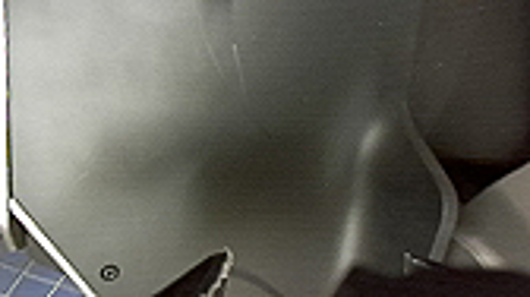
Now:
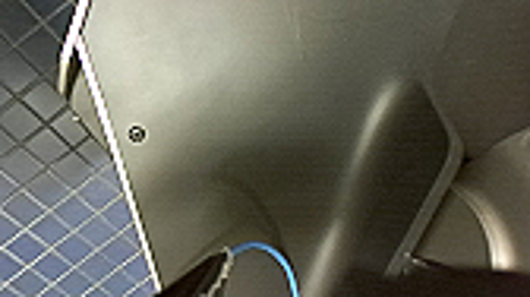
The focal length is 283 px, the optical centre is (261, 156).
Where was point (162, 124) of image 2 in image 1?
[134, 255]
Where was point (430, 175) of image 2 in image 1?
[428, 231]
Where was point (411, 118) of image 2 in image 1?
[395, 166]
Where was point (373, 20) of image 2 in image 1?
[331, 69]
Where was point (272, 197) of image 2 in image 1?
[271, 283]
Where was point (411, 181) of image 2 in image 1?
[410, 237]
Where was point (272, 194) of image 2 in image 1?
[270, 280]
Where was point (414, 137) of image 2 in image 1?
[403, 188]
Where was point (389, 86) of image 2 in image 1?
[364, 133]
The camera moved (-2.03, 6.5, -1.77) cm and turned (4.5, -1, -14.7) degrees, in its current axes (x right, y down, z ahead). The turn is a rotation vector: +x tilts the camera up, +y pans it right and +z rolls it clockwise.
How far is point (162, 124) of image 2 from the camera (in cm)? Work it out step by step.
Same point in image 1: (134, 255)
Lens distortion: small
Corrected for the turn = (134, 255) rotated by (-4.5, 1, 14.7) degrees = (112, 243)
Shift in y = 243 − 124 = 119 px
Pixels from centre = 243 − 156 = 87 px
Depth = (focal length × move down − pixels from centre × move ahead) ÷ shift = (283 × 6.5 − 87 × (-1.77)) ÷ 119 = (1839.5 − (-153.99)) ÷ 119 = 1993.49 ÷ 119 = 16.8 cm
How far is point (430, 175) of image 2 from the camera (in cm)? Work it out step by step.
Same point in image 1: (428, 231)
Lens distortion: small
Corrected for the turn = (428, 231) rotated by (-4.5, 1, 14.7) degrees = (411, 299)
Shift in y = 299 − 175 = 124 px
Pixels from centre = 299 − 156 = 143 px
Depth = (focal length × move down − pixels from centre × move ahead) ÷ shift = (283 × 6.5 − 143 × (-1.77)) ÷ 124 = (1839.5 − (-253.11)) ÷ 124 = 2092.61 ÷ 124 = 16.9 cm
